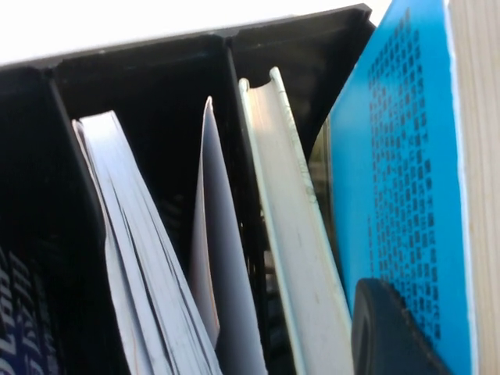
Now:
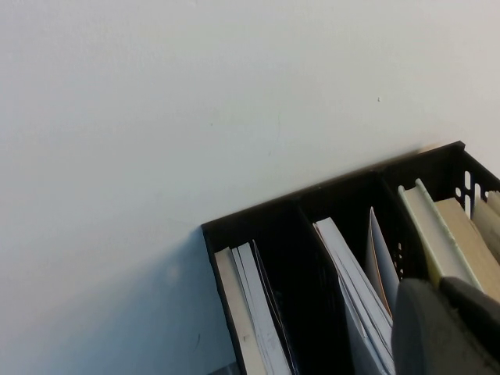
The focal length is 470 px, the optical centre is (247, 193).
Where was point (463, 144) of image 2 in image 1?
[369, 10]
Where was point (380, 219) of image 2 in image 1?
[223, 132]
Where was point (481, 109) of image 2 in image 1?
out of view
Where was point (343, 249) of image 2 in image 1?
[130, 181]
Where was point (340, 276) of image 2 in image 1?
[112, 239]
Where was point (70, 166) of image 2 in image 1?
out of view
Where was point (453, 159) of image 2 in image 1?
[348, 40]
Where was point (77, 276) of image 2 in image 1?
out of view
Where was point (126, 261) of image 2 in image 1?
out of view
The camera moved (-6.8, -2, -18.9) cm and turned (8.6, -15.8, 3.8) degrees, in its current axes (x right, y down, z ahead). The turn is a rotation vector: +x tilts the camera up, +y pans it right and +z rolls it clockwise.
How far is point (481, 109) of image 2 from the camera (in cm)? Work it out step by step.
Same point in image 1: out of view, so can't triangulate
Depth ≈ 43.4 cm
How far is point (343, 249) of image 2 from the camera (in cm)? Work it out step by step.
Same point in image 1: (130, 181)
Lens distortion: small
Without the rotation = (130, 181) rotated by (-8.6, 15.8, -3.8) degrees = (263, 255)
Disparity in x = 263 - 343 = -80 px
Pixels from centre = 263 - 247 = 16 px
Depth = (focal length · move right - pixels from centre · move ahead) / disparity = (470 · (-6.8) - 16 · (-18.9)) / (-80) = (-3196 - (-302.4)) / (-80) = -2893.6 / (-80) = 36.2 cm
